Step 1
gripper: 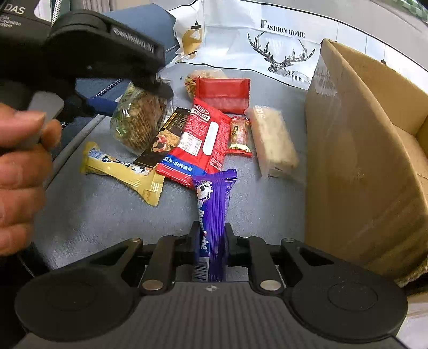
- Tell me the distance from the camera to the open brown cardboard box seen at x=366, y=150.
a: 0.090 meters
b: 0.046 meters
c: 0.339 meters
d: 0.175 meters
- a
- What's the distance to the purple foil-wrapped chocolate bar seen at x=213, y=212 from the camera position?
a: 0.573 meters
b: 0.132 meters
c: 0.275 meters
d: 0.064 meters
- b
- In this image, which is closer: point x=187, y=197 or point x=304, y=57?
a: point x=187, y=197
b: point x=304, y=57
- a
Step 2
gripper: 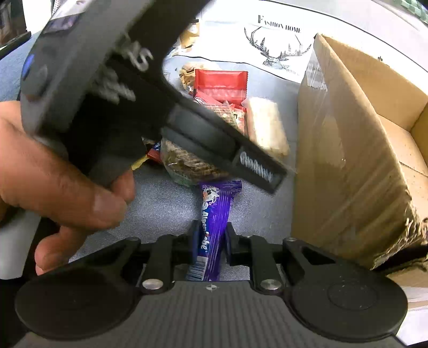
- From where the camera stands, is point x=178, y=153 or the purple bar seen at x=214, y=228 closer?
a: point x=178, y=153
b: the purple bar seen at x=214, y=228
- b
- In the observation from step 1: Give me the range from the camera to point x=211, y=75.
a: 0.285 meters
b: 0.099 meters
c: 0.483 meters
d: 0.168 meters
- a
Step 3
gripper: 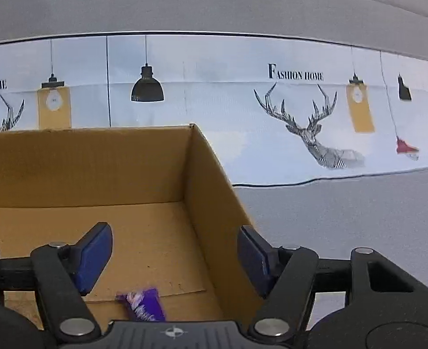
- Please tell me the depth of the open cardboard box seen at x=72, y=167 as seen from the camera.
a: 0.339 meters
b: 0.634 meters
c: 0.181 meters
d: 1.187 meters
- a
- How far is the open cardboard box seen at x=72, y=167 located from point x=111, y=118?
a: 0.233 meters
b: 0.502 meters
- a
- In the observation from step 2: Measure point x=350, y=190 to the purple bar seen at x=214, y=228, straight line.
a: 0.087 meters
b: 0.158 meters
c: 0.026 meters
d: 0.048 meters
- a
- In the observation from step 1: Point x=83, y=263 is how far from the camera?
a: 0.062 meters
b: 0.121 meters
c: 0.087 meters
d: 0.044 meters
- a
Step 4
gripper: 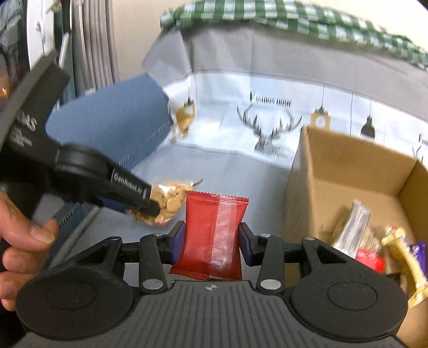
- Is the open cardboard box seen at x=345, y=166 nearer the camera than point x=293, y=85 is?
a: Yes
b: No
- a
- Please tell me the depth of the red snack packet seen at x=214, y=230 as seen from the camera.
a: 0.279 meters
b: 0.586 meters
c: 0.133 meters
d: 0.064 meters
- c
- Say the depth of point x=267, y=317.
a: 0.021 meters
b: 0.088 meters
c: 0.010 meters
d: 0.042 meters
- d
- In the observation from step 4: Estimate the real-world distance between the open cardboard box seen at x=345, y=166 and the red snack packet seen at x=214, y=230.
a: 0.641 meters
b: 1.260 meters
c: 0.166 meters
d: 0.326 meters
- d
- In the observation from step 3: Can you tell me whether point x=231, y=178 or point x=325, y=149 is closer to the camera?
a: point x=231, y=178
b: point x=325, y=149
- a
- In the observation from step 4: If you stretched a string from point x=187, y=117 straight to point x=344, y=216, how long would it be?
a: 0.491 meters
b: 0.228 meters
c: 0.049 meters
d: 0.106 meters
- a
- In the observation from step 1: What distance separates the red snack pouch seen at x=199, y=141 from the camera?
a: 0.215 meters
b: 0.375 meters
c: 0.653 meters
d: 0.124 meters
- a
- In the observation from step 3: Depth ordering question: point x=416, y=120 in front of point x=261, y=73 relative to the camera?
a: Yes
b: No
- b
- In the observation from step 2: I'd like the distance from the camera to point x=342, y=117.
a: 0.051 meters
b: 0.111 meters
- b
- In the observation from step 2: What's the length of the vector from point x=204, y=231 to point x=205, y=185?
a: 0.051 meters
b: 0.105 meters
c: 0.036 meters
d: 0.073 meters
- a
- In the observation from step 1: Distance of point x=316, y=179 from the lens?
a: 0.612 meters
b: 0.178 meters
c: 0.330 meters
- b
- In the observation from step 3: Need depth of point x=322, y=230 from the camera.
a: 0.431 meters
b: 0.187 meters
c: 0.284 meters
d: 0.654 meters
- a
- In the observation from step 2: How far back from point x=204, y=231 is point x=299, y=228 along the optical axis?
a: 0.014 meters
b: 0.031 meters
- b
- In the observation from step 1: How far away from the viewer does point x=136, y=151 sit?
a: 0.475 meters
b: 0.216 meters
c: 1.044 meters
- b
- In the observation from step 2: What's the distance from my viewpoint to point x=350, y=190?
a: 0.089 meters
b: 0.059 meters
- a
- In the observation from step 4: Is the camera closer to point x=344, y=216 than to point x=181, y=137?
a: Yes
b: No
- a
